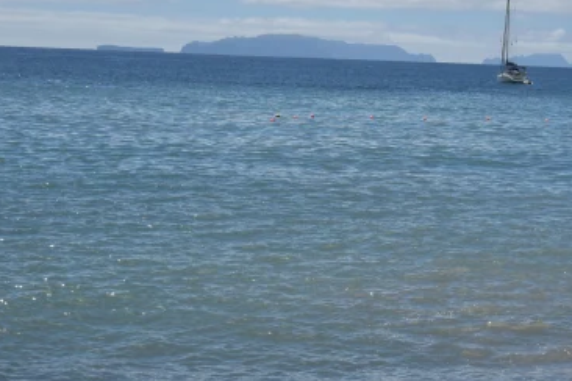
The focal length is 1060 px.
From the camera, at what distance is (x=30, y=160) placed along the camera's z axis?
89.7 feet

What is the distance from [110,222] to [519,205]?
347 inches

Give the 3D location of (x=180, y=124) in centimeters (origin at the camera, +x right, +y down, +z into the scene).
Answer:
(-421, -266, 4285)

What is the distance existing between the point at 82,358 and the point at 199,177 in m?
14.1

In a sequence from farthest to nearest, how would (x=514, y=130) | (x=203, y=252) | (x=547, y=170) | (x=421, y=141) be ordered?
(x=514, y=130), (x=421, y=141), (x=547, y=170), (x=203, y=252)

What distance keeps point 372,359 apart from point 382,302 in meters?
2.40

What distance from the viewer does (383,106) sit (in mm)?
63617

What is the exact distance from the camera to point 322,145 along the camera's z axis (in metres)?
34.4

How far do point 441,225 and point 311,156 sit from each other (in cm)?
1154

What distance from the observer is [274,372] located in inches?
435

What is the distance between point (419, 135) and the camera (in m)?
40.8

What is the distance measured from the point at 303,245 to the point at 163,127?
24100mm

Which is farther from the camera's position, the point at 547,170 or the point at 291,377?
the point at 547,170

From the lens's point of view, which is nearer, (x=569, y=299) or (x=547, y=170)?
(x=569, y=299)

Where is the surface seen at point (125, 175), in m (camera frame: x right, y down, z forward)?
(-3.74, -0.35, 25.11)

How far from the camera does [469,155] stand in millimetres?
33095

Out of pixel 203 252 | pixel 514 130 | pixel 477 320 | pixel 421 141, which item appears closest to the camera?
pixel 477 320

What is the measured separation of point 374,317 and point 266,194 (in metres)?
10.0

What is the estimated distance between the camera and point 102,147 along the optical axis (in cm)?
3135

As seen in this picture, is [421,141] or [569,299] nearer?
[569,299]

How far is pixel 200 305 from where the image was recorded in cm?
1345

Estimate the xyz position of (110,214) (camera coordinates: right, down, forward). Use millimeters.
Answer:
(-3250, 448, 19874)

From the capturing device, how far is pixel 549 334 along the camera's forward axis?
40.9ft
